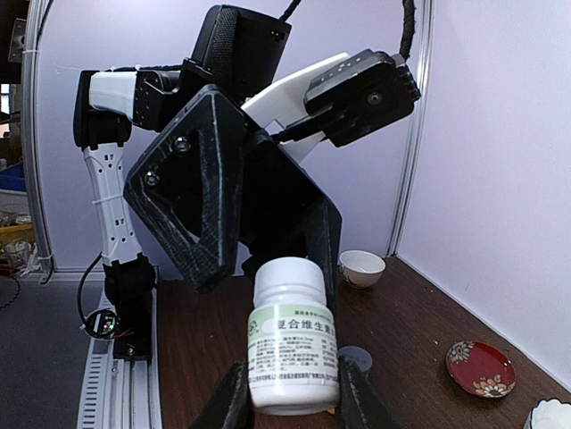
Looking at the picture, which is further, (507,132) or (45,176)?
(507,132)

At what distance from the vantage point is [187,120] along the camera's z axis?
120 millimetres

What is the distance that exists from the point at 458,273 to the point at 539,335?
0.942 feet

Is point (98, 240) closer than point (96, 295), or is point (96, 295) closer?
point (96, 295)

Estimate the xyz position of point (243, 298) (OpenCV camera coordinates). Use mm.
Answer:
(-103, 190, 643)

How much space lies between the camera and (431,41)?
74.7 cm

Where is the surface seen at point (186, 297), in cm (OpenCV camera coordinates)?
(-22.5, 18.5, 61.8)

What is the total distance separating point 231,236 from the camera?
3.68 inches

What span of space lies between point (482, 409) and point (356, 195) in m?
0.638

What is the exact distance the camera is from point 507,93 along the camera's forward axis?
55.3 centimetres

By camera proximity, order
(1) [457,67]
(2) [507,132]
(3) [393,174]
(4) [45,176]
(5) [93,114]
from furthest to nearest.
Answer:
(3) [393,174], (1) [457,67], (2) [507,132], (4) [45,176], (5) [93,114]

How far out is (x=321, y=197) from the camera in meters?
0.171

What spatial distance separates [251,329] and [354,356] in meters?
0.335

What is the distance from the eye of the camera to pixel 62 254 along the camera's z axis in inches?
23.59

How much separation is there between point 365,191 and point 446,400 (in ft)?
1.982

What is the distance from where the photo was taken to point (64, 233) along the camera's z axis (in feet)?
1.929

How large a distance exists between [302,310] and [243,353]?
46.5 centimetres

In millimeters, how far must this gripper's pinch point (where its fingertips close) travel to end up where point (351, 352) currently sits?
325

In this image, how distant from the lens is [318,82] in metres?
0.140

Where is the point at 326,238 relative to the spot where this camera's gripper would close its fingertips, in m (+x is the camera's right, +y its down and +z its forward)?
(0.017, -0.042, 0.057)

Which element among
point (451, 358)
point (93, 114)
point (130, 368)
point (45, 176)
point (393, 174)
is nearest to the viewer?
point (93, 114)

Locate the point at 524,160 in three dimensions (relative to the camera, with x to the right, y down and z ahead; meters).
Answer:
(0.527, -0.116, 0.533)

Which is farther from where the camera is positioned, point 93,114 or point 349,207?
point 349,207

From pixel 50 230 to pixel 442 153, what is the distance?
1048 millimetres

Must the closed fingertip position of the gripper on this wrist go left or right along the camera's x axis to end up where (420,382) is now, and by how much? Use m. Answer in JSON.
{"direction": "right", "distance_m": 0.227}

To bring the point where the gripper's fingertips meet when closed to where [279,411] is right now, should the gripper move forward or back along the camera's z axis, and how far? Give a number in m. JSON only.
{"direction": "back", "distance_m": 0.018}

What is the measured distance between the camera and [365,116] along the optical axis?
0.143 meters
